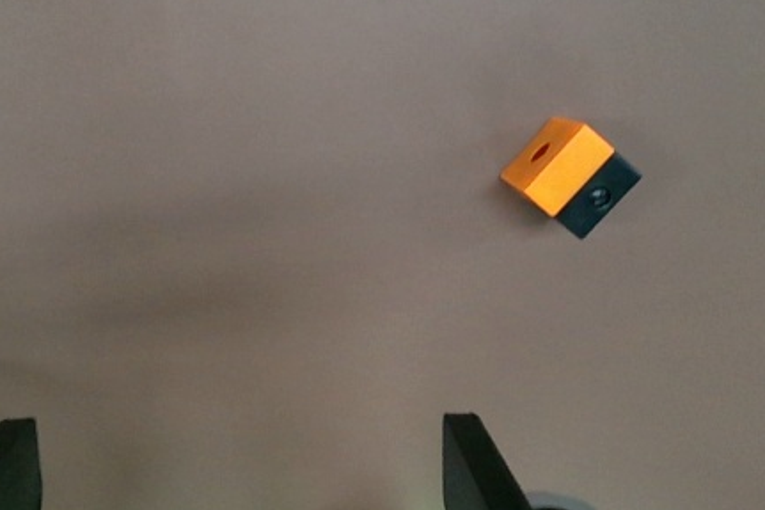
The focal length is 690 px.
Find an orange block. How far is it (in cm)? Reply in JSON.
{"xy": [568, 151], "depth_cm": 54.2}
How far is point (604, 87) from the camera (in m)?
0.603
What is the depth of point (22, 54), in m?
0.614
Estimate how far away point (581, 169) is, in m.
0.543
